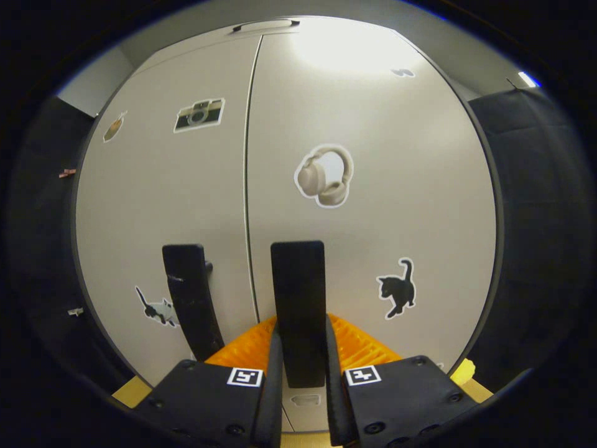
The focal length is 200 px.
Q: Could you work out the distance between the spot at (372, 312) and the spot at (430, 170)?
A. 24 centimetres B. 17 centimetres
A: B
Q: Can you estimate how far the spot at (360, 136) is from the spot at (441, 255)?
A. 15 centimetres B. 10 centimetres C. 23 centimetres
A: A
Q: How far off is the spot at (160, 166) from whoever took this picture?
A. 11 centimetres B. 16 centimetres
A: B
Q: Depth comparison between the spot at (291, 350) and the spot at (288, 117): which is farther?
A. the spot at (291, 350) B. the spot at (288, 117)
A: B
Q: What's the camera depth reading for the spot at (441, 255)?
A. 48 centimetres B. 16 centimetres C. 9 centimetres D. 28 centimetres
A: B
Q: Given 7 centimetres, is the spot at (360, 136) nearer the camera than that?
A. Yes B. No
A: B
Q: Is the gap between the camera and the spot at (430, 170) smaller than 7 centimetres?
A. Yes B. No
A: B
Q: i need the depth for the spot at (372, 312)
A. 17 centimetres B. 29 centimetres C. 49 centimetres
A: A
